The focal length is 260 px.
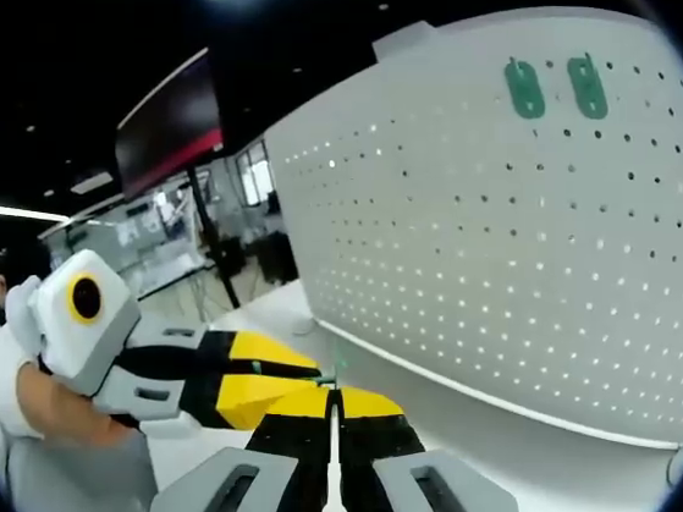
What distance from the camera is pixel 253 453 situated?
0.051 meters

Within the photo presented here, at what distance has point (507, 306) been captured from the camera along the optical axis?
197mm

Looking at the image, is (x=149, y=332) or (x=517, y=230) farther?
(x=517, y=230)

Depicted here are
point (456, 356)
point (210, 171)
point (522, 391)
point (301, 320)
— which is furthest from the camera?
point (210, 171)

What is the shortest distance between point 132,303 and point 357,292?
0.288 metres

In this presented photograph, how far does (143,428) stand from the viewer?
7.9 cm

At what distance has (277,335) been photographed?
0.483 meters

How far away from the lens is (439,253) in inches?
9.46

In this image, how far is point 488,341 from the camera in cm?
22.3

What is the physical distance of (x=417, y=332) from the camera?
0.300m

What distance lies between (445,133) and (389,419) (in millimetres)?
208

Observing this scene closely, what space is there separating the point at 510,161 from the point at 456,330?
0.179m

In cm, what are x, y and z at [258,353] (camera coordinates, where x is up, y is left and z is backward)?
(-5.0, 4.3, -12.2)

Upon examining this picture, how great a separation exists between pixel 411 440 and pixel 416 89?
0.795ft

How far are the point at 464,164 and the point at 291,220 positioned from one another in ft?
1.021

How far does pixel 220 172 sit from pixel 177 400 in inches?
217.68

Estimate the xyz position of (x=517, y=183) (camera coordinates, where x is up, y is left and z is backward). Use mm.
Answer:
(56, -133, -158)

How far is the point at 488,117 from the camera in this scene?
0.506 ft

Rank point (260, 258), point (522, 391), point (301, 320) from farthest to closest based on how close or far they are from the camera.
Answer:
1. point (260, 258)
2. point (301, 320)
3. point (522, 391)

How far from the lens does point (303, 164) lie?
1.153 feet

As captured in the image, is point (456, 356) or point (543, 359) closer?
point (543, 359)

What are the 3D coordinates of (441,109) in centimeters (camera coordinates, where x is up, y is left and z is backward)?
(12.3, -8.4, -18.0)

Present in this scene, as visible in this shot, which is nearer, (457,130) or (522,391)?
(457,130)
